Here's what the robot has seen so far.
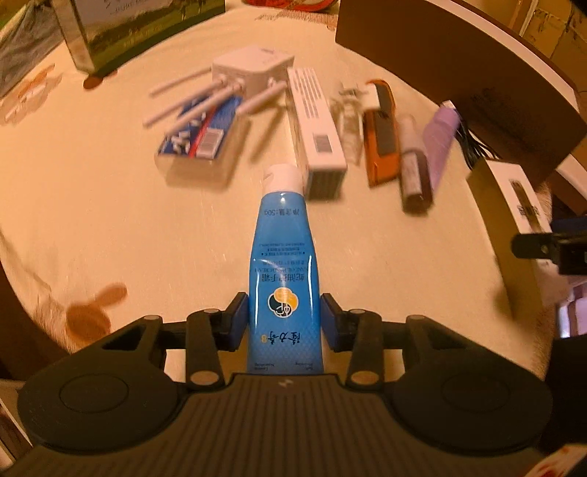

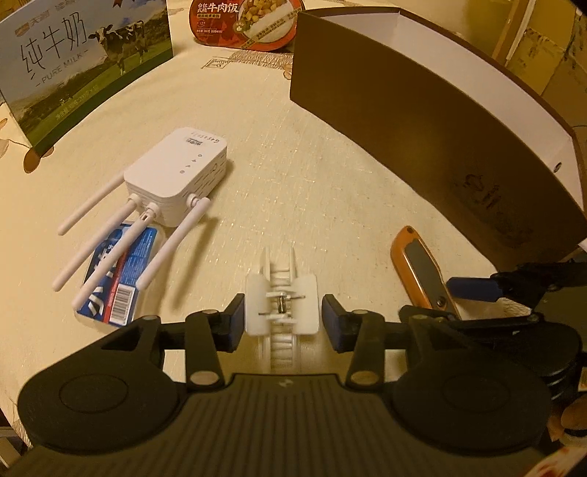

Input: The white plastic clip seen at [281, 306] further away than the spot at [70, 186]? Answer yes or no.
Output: No.
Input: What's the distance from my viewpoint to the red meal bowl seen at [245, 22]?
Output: 354 mm.
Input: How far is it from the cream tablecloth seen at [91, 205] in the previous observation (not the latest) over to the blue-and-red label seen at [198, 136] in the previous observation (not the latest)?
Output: 115 mm.
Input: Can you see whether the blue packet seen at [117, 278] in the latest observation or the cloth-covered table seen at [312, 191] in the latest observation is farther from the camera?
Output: The cloth-covered table.
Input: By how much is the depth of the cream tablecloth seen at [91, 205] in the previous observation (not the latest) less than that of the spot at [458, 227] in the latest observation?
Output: 44 mm.
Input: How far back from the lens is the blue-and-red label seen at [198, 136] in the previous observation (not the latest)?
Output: 188 mm.
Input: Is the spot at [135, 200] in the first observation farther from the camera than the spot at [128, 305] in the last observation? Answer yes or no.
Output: Yes.
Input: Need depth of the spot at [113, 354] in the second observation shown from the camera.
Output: 61 mm.
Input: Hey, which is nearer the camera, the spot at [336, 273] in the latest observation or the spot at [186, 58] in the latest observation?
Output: The spot at [336, 273] in the latest observation.
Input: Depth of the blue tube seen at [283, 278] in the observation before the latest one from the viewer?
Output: 138 mm.
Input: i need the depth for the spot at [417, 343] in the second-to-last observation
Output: 73 mm.
